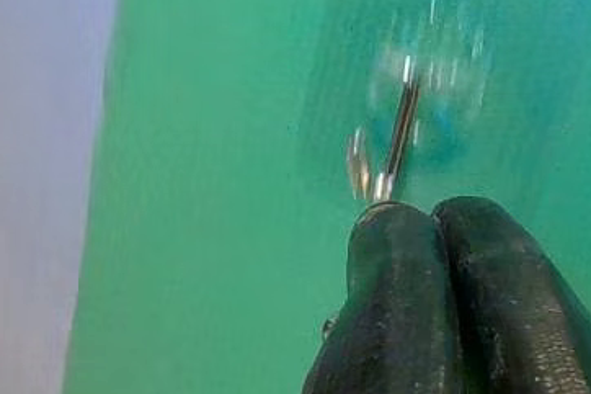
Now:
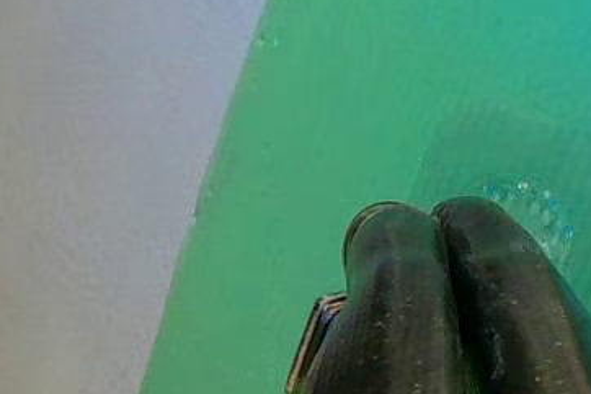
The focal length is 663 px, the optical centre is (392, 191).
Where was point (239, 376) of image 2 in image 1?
[171, 264]
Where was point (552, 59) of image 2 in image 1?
out of view
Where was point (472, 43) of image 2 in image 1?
out of view
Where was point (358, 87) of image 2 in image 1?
out of view
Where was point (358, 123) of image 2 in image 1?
out of view
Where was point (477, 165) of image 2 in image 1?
out of view
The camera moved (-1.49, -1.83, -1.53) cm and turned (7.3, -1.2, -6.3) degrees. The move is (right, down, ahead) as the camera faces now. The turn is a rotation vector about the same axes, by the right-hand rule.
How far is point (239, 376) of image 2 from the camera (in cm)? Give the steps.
In image 1: (171, 264)
Lens distortion: small
Without the rotation = (171, 264) rotated by (-7.3, 1.2, 6.3) degrees = (171, 326)
Parallax in x = 171 − 239 = -68 px
Pixels from centre = 171 − 392 = -221 px
Depth = (focal length × move right − pixels from centre × move ahead) / parallax = (663 × (-1.49) − (-221) × (-1.53)) / (-68) = (-987.87 − 338.13) / (-68) = -1326 / (-68) = 19.5 cm
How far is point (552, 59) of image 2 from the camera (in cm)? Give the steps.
In image 1: out of view, so can't triangulate
Estimated depth ≈ 15.0 cm
